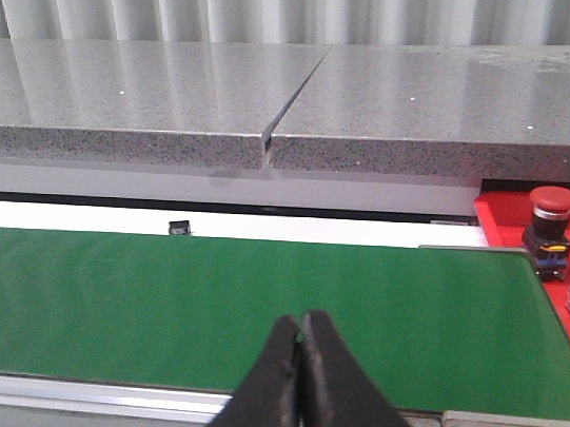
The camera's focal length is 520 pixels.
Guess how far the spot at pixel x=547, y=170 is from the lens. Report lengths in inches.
19.3 inches, roughly.
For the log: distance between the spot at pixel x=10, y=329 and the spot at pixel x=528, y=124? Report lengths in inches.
19.4 inches
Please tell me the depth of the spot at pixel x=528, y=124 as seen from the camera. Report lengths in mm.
Around 532 millimetres.
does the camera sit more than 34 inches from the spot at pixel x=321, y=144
nope
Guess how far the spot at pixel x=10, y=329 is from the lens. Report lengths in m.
About 0.305 metres.
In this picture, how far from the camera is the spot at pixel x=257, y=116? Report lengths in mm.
583 millimetres or so.
